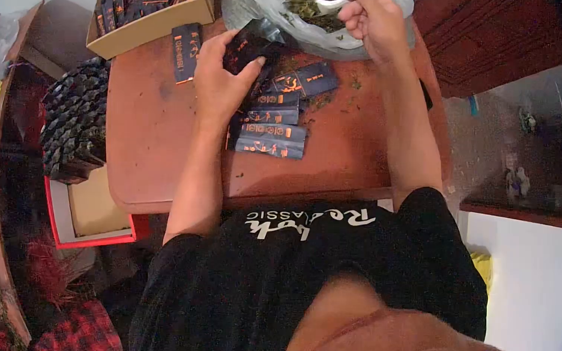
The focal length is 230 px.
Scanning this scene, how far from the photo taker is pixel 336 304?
0.17m

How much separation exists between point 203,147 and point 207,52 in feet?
0.46

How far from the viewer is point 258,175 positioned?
39.5 centimetres

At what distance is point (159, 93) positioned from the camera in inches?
14.70

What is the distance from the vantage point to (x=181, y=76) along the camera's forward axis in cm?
38.0

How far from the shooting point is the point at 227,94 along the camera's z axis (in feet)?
0.97

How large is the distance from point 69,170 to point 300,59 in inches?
25.69

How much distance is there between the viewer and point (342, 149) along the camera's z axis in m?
0.41

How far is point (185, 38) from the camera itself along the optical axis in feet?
1.21

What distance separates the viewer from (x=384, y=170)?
0.41 metres

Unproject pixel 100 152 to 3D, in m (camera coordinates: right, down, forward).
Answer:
(-0.448, -0.067, 0.442)

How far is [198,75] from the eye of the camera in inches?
11.22

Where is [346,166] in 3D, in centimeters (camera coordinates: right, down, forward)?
(12.0, -1.8, 40.6)

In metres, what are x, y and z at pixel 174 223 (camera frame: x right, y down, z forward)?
(-0.169, 0.076, 0.334)
